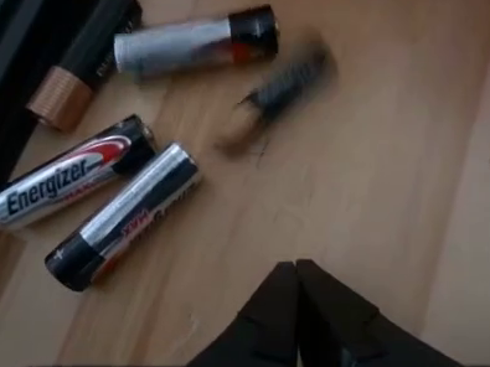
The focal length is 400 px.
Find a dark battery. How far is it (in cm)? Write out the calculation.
Pixel: (235, 39)
Edges: (115, 61), (278, 29)
Apparent size = √((278 - 115)² + (61 - 29)²) = 166 px
True size ≈ 4.9 cm
Depth = focal length × true size / apparent size = 400 × 4.9 / 166 = 11.8 cm
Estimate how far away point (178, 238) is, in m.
0.11
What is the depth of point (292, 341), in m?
0.07
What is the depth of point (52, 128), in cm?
12.5
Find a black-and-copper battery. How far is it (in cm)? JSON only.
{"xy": [58, 103], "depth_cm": 11.9}
